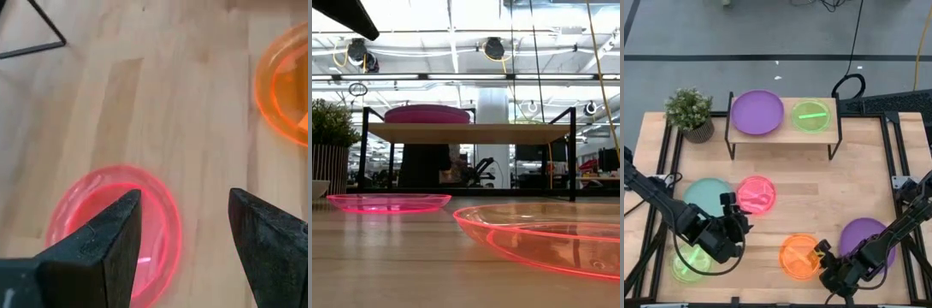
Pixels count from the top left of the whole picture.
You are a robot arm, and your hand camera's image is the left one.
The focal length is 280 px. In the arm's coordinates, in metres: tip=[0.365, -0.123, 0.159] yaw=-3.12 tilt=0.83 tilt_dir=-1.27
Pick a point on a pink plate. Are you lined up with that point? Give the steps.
Pink plate: pixel (153, 224)
Going straight down, the gripper lands at: (225, 251)
Gap right in the picture: about -0.069 m
Gap up in the picture: about 0.029 m
Picture right, in the arm's axes = (cos(yaw), sin(yaw)) = (cos(-3.12), sin(-3.12)) = (-1.000, -0.022)
Picture up, in the arm's axes = (-sin(yaw), cos(yaw)) = (0.022, -1.000)
Move = gap right * picture right + gap up * picture up = -0.069 * (-1.000, -0.022) + 0.029 * (0.022, -1.000) = (0.070, -0.027) m
Target = tip + move = (0.365, -0.123) + (0.070, -0.027) = (0.435, -0.150) m
Length of the move = sqrt(0.070^2 + (-0.027)^2) = 0.075 m
Lined up (within 0.02 m)? 0.075 >= 0.02, so no
